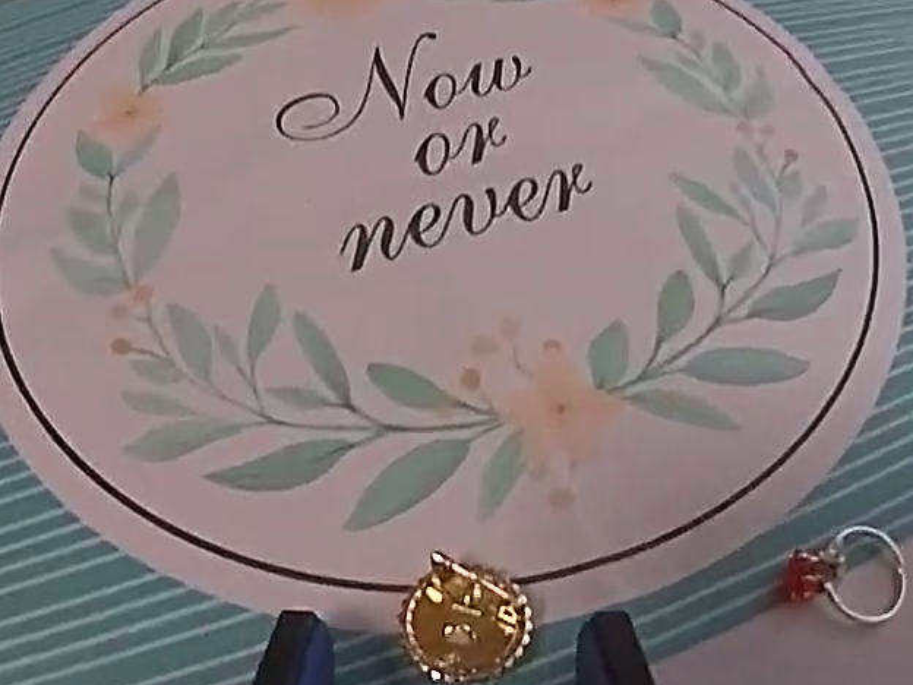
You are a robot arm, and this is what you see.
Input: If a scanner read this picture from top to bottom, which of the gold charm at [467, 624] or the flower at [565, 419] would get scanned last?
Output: the gold charm
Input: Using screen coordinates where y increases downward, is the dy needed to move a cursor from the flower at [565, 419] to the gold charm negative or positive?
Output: positive
